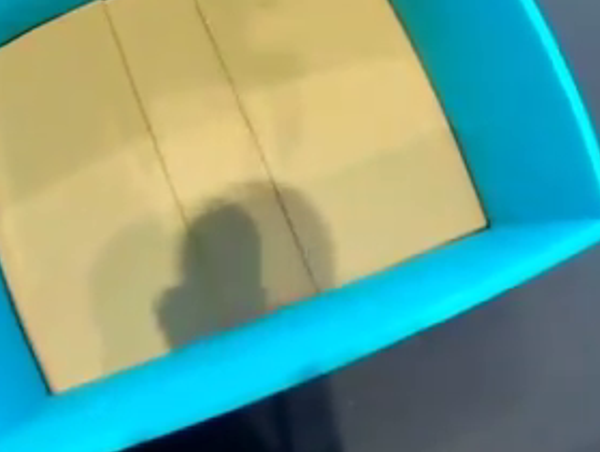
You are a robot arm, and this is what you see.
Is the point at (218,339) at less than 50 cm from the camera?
Yes
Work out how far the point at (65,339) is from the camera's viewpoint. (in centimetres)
28.9 cm
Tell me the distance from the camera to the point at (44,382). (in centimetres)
28.2 cm
